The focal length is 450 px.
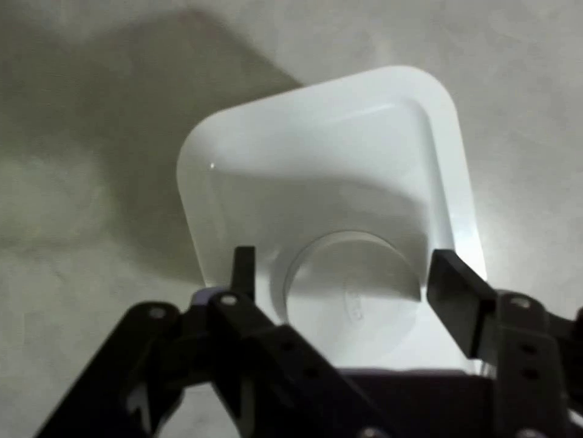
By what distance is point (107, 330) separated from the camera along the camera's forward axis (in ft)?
1.131

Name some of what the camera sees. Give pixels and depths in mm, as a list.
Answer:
- button [352, 289]: 177 mm
- lid [322, 201]: 176 mm

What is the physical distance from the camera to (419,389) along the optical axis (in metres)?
0.092

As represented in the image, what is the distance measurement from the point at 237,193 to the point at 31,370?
0.291 m

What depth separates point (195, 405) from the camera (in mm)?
363

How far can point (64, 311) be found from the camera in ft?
1.114

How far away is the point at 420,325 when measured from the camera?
187mm

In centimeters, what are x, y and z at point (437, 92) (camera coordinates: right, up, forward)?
(5.3, 4.6, 16.7)

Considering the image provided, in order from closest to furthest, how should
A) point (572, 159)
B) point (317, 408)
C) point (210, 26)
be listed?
point (317, 408), point (210, 26), point (572, 159)

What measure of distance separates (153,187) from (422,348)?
0.725ft

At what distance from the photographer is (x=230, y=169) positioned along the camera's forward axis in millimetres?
167

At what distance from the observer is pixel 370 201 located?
17.9 cm

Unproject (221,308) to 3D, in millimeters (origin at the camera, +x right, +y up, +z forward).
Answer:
(-18, -23, 116)

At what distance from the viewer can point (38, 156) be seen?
314 millimetres

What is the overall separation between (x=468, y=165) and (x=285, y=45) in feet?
0.522

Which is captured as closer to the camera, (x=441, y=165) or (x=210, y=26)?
(x=441, y=165)

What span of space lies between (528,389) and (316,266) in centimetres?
9.9

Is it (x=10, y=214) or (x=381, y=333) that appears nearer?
(x=381, y=333)
